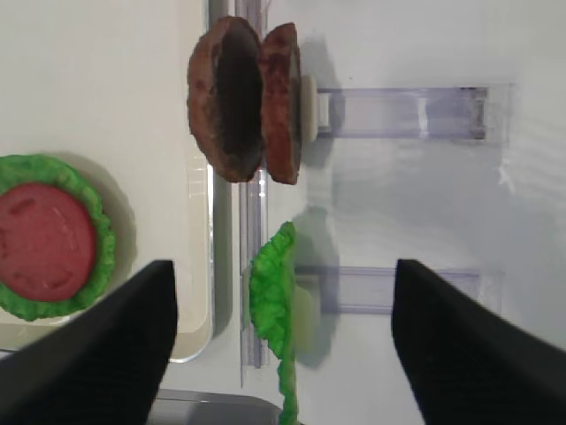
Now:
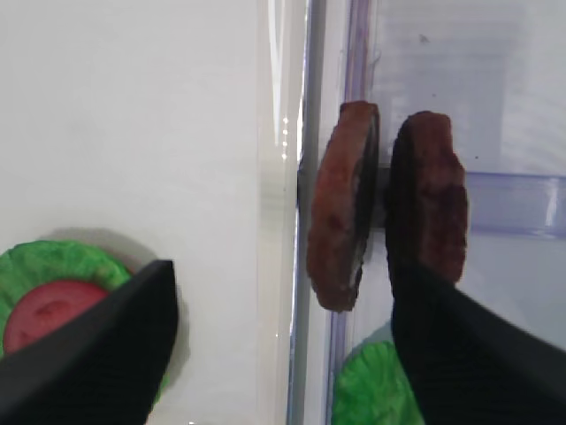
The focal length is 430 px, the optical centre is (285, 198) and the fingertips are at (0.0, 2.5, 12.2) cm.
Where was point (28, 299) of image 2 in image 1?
[4, 199]
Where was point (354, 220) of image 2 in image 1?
[216, 86]
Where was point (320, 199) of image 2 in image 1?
[191, 71]
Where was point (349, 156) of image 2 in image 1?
[210, 41]
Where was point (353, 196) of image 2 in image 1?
[213, 67]
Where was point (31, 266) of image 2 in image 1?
[6, 175]
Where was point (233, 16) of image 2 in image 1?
out of view
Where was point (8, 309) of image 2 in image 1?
out of view
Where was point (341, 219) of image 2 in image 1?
[205, 82]
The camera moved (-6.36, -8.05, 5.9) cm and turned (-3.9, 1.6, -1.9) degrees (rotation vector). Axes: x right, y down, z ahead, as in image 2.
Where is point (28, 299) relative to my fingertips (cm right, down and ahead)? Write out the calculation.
In image 1: (4, 199)
Lens distortion: small
With the camera's turn undone = (4, 199) rotated by (3.9, -1.6, 1.9) degrees = (-14, 160)
Shift in y = 160 - 299 = -139 px
Pixels from centre = 160 - 198 = -38 px
Depth = (focal length * move down - pixels from centre * move ahead) / shift = (430 * (-8.05) - (-38) * 5.9) / (-139) = (-3461.5 - (-224.2)) / (-139) = -3237.3 / (-139) = 23.3 cm
Right of the camera ~ -13.7 cm
Down from the camera ~ 5.4 cm
From the fingertips = (right, down, depth) - fingertips = (-13.7, 5.4, 23.3) - (0.0, 2.5, 12.2) = (-13.7, 2.9, 11.1) cm
Between the fingers? no
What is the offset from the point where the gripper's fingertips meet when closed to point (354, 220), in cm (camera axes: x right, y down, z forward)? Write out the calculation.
In image 1: (216, 86)
Lens distortion: small
With the camera's turn undone = (216, 86) rotated by (3.9, -1.6, 1.9) degrees = (206, 51)
Shift in y = 51 - 220 = -169 px
Pixels from centre = 51 - 198 = -147 px
Depth = (focal length * move down - pixels from centre * move ahead) / shift = (430 * (-8.05) - (-147) * 5.9) / (-169) = (-3461.5 - (-867.3)) / (-169) = -2594.2 / (-169) = 15.4 cm
Right of the camera = (x - centre x) * depth / focal length = (354 - 285) * 15.4 / 430 = 2.5 cm
Down from the camera = (y - centre y) * depth / focal length = (220 - 198) * 15.4 / 430 = 0.8 cm
From the fingertips = (right, down, depth) - fingertips = (2.5, 0.8, 15.4) - (0.0, 2.5, 12.2) = (2.5, -1.7, 3.2) cm
Between the fingers? no
